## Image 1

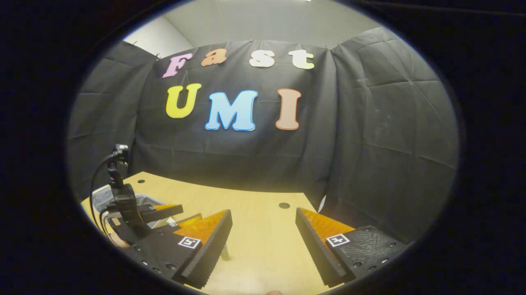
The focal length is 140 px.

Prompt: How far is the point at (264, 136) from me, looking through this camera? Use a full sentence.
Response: Relative to the camera, the point at (264, 136) sits at a depth of 78.1 cm.

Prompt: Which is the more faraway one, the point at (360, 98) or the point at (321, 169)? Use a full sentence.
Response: When the point at (360, 98) and the point at (321, 169) are compared by camera distance, the farther is the point at (321, 169).

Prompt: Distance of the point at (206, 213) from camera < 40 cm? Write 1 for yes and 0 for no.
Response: 0

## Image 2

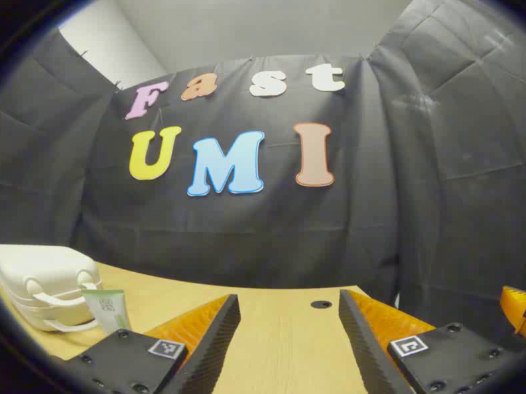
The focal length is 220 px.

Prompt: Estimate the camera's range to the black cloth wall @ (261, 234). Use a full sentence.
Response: The distance from the camera to the black cloth wall @ (261, 234) is 93.3 cm.

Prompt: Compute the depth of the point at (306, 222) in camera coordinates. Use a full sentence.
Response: Seen from the camera, the point at (306, 222) lies at a depth of 91.9 cm.

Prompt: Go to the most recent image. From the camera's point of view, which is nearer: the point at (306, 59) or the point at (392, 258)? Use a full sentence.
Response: Looking at the point at (306, 59) and the point at (392, 258), what sits nearer the lens is the point at (392, 258).

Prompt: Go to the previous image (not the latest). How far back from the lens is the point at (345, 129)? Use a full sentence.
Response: The point at (345, 129) has a depth from the camera of 65.9 cm.

